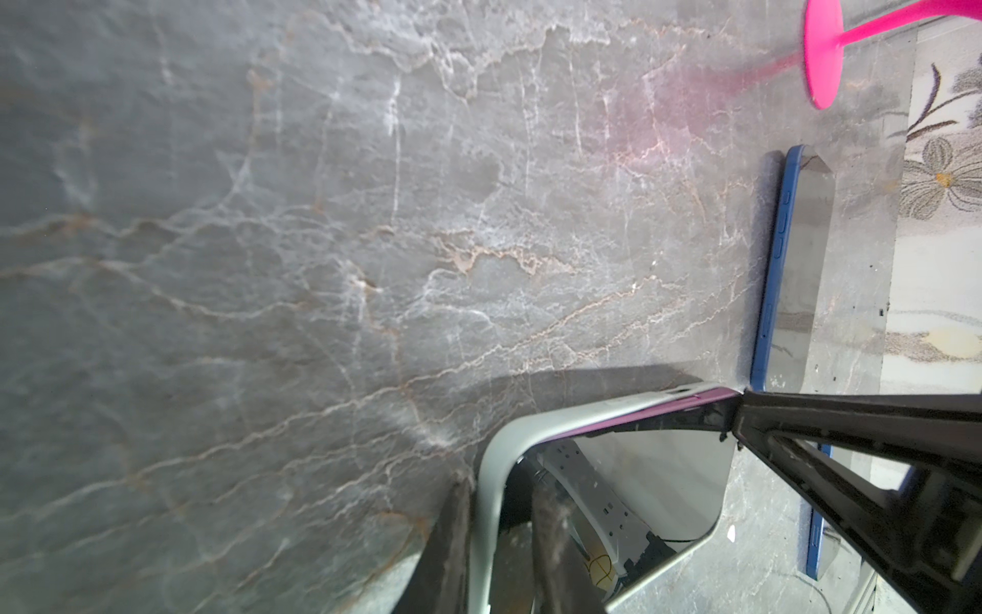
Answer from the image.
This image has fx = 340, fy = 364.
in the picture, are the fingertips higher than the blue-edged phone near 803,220 no
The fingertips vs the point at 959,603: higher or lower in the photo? higher
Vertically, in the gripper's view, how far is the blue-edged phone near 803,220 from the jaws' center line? 35 millimetres up
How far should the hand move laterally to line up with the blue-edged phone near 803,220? 190 millimetres to the right
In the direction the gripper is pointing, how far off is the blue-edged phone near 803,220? 149 millimetres
